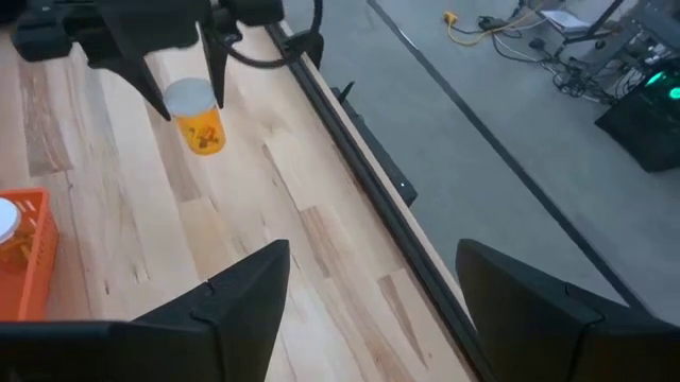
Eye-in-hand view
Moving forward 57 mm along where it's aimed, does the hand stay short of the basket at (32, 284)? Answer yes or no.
Yes.
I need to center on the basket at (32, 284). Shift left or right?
Left.
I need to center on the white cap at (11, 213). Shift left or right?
Left.
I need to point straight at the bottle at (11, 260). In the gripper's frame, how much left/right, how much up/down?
Left 318 mm, down 115 mm.
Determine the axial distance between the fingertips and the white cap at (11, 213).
166 mm.
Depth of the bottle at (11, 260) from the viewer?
318 mm.
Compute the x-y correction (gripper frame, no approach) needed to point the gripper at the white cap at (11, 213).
Left 288 mm, down 61 mm.
